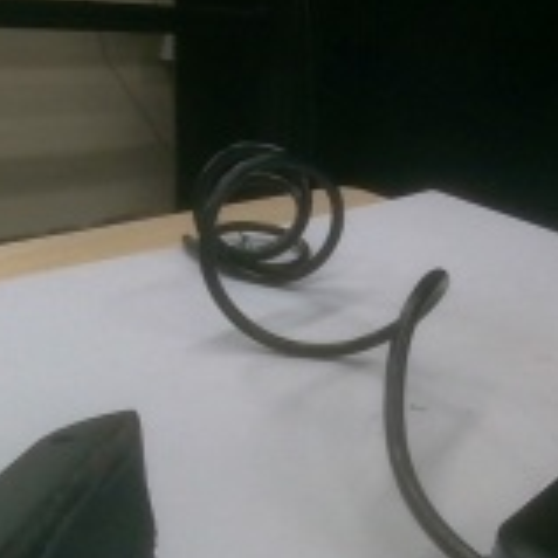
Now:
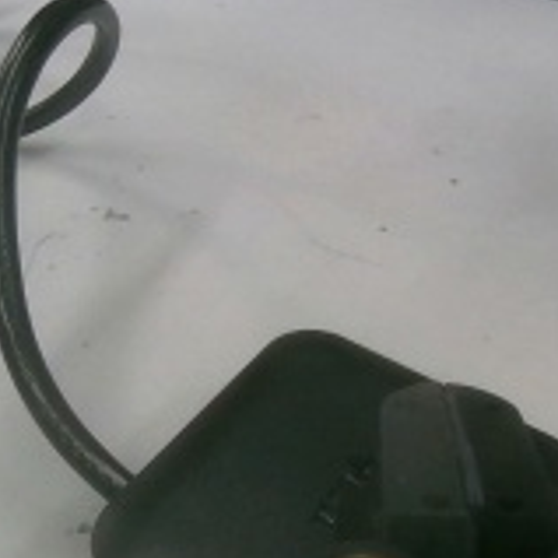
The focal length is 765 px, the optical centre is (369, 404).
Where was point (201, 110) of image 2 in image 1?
[467, 347]
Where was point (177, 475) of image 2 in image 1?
[539, 516]
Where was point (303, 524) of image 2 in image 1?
out of view
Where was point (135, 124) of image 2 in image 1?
[423, 353]
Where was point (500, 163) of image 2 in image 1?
out of view
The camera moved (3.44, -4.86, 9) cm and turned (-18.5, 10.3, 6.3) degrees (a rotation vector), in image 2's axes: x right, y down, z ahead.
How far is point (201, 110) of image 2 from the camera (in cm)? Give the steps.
Same point in image 1: (467, 347)
Lens distortion: small
Without the rotation = (467, 347) rotated by (18.5, -10.3, -6.3) degrees = (308, 80)
Parallax in x = 308 - 201 = 107 px
Pixels from centre = 308 - 369 = -61 px
Depth = (focal length * move right - pixels from centre * move ahead) / parallax = (765 * 3.44 - (-61) * 9) / 107 = (2631.6 - (-549)) / 107 = 3180.6 / 107 = 29.7 cm
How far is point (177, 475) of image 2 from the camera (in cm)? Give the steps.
Same point in image 1: (539, 516)
Lens distortion: small
Without the rotation = (539, 516) rotated by (18.5, -10.3, -6.3) degrees = (396, 255)
Parallax in y = 255 - 475 = -220 px
Pixels from centre = 255 - 404 = -149 px
Depth = (focal length * move down - pixels from centre * move ahead) / parallax = (765 * (-4.86) - (-149) * 9) / (-220) = (-3717.9 - (-1341)) / (-220) = -2376.9 / (-220) = 10.8 cm
